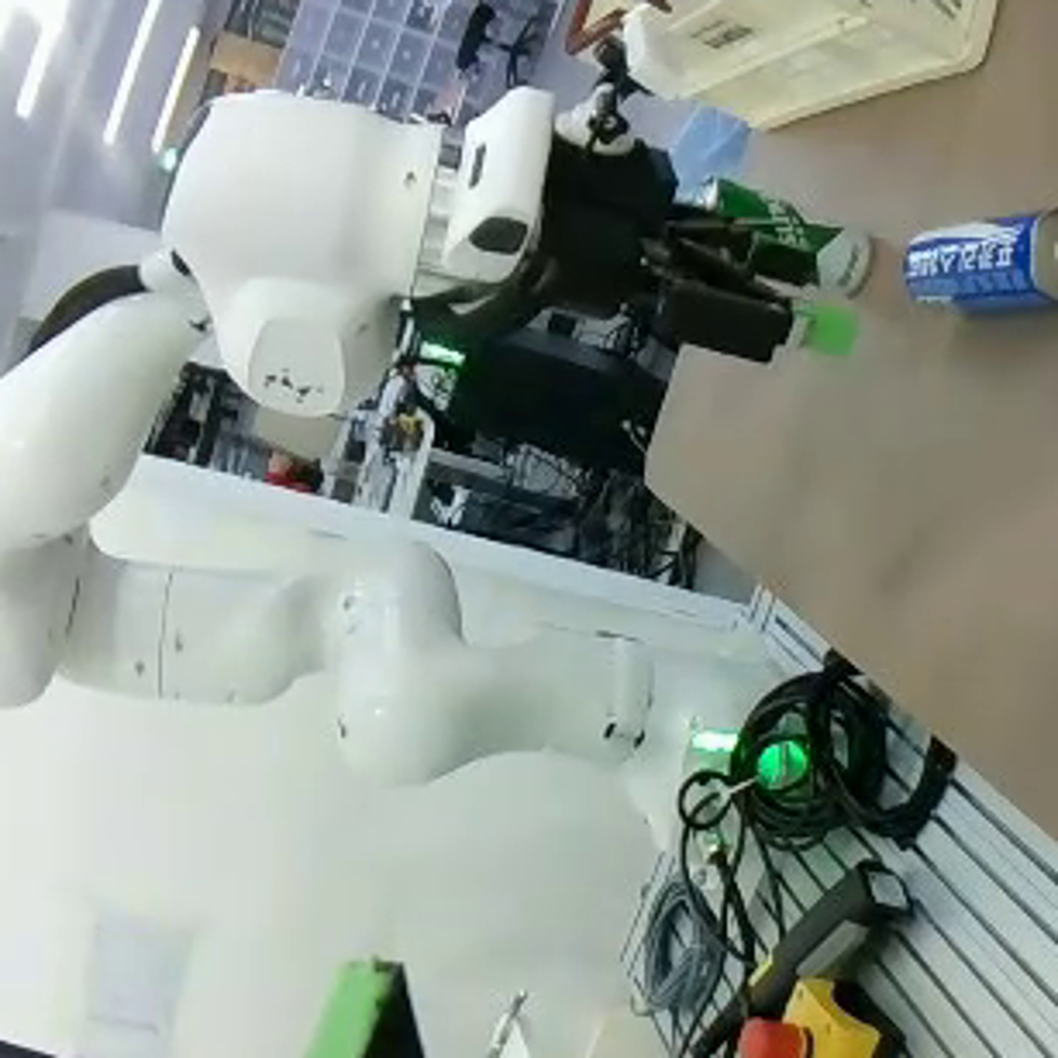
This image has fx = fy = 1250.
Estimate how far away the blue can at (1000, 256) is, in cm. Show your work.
Actual size ≈ 5.5 cm
Opposite edges: (996, 220), (1007, 313)
Size in pixels = sqrt((1007 - 996)^2 + (313 - 220)^2) = 94 px
Distance from the camera = focal length * actual size / size in pixels = 1250 * 5.5 / 94 = 73.1 cm
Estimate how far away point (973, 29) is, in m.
0.829
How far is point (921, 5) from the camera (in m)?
0.805
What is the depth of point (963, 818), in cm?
82.3
